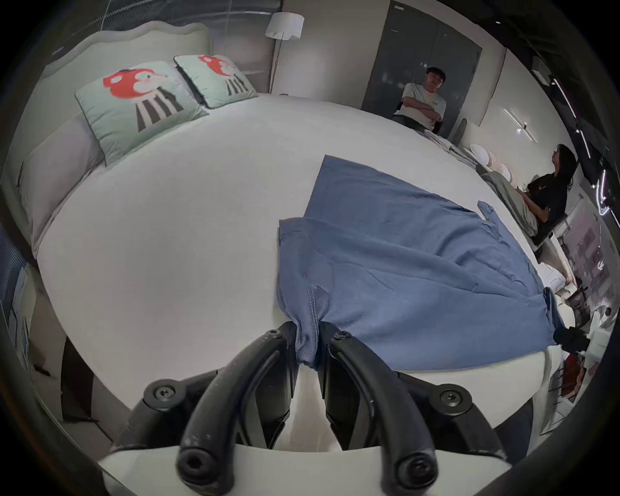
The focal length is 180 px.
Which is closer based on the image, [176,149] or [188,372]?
[188,372]

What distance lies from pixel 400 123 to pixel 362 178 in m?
1.427

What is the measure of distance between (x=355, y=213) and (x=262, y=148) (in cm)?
24.4

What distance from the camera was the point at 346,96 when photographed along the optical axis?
1.972 meters

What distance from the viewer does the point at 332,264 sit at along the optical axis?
0.587 feet

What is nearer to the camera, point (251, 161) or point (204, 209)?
point (204, 209)

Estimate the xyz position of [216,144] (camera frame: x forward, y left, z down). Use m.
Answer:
(0.330, 0.208, -0.229)

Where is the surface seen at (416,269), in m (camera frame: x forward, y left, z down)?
(0.185, -0.119, 0.024)

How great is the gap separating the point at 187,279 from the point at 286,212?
0.138 m

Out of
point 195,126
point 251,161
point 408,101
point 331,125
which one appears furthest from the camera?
point 408,101

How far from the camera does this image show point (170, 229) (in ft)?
0.597

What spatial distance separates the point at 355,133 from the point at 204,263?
0.568 metres

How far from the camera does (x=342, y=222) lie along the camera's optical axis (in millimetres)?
221

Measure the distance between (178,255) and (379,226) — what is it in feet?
0.792

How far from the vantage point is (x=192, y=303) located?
0.140m

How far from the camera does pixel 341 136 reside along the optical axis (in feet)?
1.499

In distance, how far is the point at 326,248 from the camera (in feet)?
0.624

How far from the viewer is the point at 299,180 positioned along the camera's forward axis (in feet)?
0.900

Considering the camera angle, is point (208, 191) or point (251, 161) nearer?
point (208, 191)

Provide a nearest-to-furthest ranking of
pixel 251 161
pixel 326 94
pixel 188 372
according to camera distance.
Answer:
1. pixel 188 372
2. pixel 251 161
3. pixel 326 94

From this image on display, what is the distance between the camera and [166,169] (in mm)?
256

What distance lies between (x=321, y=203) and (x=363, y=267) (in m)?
0.109

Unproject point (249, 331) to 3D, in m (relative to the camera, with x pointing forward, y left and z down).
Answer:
(0.136, 0.050, 0.068)
